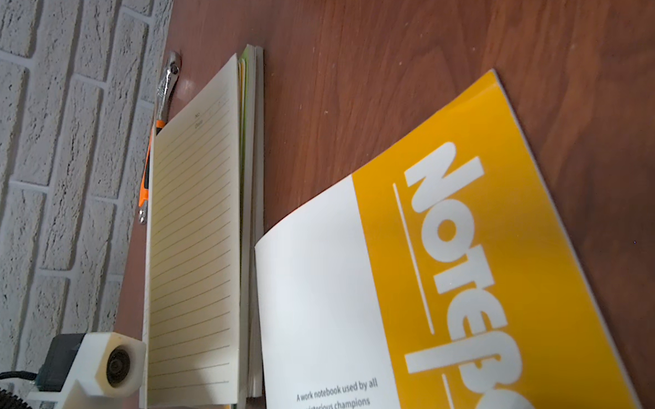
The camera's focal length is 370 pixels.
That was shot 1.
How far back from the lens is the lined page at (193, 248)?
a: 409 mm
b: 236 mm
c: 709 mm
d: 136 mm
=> b
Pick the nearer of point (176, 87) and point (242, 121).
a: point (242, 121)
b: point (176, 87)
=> a
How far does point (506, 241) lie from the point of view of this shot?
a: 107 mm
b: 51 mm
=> a
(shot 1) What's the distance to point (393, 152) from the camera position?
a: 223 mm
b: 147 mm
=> b
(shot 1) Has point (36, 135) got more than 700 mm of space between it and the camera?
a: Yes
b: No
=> b
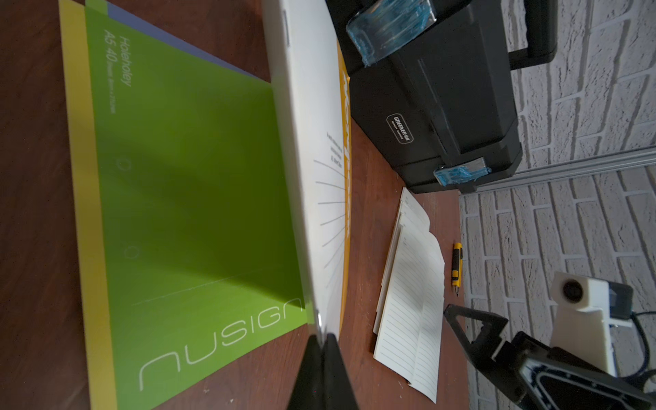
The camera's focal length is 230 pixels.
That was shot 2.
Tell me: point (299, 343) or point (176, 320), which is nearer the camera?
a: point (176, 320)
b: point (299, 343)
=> a
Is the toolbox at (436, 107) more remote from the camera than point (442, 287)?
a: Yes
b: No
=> b
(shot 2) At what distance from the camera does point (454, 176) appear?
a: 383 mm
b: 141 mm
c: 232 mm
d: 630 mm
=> a
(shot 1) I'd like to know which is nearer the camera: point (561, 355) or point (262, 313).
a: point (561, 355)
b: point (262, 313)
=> a
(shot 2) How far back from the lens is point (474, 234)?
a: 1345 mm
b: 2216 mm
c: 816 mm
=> c
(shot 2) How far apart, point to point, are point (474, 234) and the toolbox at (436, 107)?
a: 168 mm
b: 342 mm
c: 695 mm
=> c
